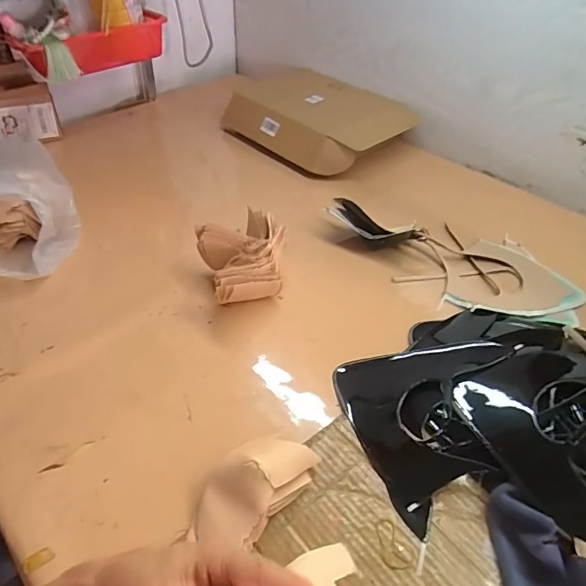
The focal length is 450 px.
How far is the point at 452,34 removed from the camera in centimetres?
95.4

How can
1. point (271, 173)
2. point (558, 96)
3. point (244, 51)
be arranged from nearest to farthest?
point (558, 96)
point (271, 173)
point (244, 51)

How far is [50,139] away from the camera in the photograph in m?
1.048

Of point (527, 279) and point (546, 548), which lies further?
point (527, 279)

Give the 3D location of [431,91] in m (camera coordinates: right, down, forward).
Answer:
(0.322, -0.468, 1.047)

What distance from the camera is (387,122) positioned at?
99.3 centimetres

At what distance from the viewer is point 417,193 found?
1.057 meters

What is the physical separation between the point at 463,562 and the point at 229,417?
0.279 meters

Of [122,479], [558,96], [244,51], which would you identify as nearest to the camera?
[122,479]

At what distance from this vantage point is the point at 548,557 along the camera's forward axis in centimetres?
39.8

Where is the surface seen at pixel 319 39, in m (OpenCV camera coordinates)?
(0.073, -0.688, 1.220)

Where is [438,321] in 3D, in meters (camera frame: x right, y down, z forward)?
(0.208, 0.041, 0.645)

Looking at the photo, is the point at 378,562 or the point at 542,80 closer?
the point at 378,562

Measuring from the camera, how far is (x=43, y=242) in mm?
712

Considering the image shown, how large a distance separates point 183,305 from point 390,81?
2.652 ft

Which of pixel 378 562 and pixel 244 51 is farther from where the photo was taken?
pixel 244 51

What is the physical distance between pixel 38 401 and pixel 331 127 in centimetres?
80.2

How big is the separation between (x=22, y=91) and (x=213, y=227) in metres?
0.648

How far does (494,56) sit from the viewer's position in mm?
918

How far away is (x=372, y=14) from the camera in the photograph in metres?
1.056

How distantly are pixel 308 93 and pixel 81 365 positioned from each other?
845 millimetres

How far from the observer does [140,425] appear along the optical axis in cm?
52.1

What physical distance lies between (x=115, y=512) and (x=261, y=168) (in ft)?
2.676
